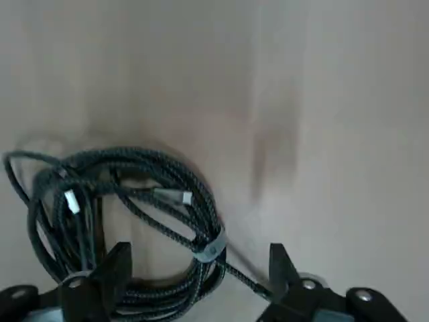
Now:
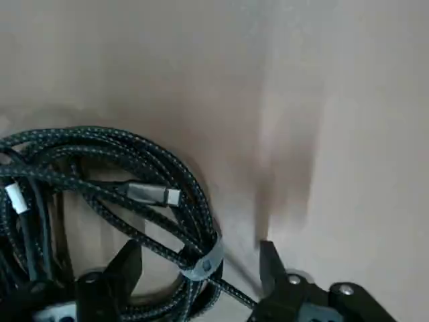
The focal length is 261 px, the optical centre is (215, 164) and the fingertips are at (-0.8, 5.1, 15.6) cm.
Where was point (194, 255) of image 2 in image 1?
[203, 241]
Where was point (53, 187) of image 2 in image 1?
[98, 192]
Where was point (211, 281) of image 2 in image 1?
[217, 262]
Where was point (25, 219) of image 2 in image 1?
[79, 217]
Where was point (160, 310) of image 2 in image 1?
[177, 289]
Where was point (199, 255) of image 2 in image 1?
[207, 242]
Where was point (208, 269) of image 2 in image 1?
[214, 252]
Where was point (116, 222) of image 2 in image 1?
[144, 217]
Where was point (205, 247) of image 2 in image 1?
[211, 236]
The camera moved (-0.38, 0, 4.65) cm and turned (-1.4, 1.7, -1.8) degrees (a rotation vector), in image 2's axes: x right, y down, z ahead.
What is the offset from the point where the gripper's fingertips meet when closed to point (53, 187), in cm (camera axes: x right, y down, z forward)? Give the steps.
Same point in image 1: (98, 192)
Lens distortion: small
Corrected for the turn = (98, 192) rotated by (1.4, -1.7, 1.8) degrees = (88, 182)
Parallax in x = 88 − 53 = 35 px
Pixels from centre = 88 − 215 = -127 px
Depth = (focal length × move right − pixels from centre × move ahead) ÷ parallax = (261 × (-0.38) − (-127) × 4.65) ÷ 35 = (-99.18 − (-590.55)) ÷ 35 = 491.37 ÷ 35 = 14.0 cm
Right of the camera = (x − centre x) × depth ÷ focal length = (53 − 215) × 14.0 ÷ 261 = -8.7 cm
Down from the camera = (y − centre y) × depth ÷ focal length = (187 − 164) × 14.0 ÷ 261 = 1.2 cm
From the fingertips = (right, down, depth) − fingertips = (-8.7, 1.2, 14.0) − (-0.8, 5.1, 15.6) = (-7.9, -3.9, -1.6) cm
If I closed now, would that point be between the fingertips? no
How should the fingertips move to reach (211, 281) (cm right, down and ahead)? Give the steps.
Same point in image 1: (217, 262)
Lens distortion: small
Corrected for the turn = (217, 262) rotated by (1.4, -1.7, 1.8) degrees = (206, 255)
Parallax in y = 255 − 281 = -26 px
Pixels from centre = 255 − 164 = 91 px
Depth = (focal length × move down − pixels from centre × move ahead) ÷ parallax = (261 × 0 − 91 × 4.65) ÷ (-26) = (0 − 423.15) ÷ (-26) = -423.15 ÷ (-26) = 16.3 cm
Right of the camera = (x − centre x) × depth ÷ focal length = (211 − 215) × 16.3 ÷ 261 = -0.2 cm
Down from the camera = (y − centre y) × depth ÷ focal length = (281 − 164) × 16.3 ÷ 261 = 7.3 cm
From the fingertips = (right, down, depth) − fingertips = (-0.2, 7.3, 16.3) − (-0.8, 5.1, 15.6) = (0.6, 2.2, 0.7) cm
If I closed now, would that point be between the fingertips? no
